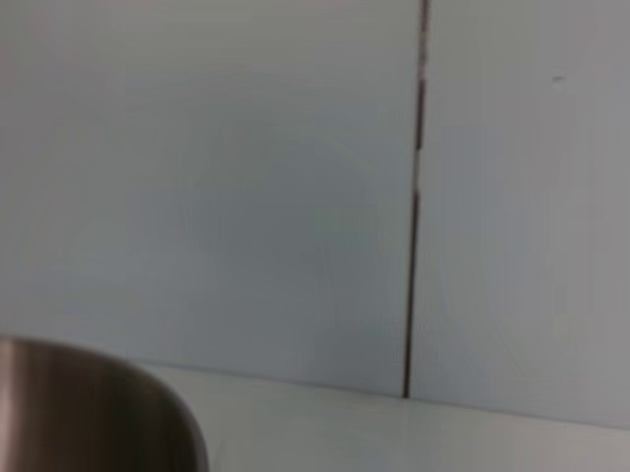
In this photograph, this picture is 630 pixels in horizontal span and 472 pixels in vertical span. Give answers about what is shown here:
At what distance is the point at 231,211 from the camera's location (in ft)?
1.271

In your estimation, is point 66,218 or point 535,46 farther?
point 66,218

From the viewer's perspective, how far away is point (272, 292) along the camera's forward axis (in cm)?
39.8

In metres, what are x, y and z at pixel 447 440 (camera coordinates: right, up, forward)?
(0.074, -0.120, 0.355)

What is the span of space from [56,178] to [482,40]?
29.1cm

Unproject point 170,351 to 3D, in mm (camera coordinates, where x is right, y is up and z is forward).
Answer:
(-109, -82, 431)

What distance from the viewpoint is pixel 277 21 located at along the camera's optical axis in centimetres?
34.5

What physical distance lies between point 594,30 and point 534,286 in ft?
0.474

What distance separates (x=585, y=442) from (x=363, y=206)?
0.194 metres

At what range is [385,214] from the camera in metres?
0.364

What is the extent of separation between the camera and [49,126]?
40.3cm

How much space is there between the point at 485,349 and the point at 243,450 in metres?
0.159

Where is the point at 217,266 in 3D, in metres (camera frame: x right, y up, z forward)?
(-0.071, -0.020, 0.402)

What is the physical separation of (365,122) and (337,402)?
182 millimetres

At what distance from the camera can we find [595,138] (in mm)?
326

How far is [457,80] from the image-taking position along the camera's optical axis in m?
0.332

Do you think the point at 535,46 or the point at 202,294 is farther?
the point at 202,294

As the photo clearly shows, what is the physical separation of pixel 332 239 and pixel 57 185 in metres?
0.196

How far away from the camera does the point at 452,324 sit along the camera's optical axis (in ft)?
1.230

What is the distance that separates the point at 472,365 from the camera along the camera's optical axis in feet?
1.246
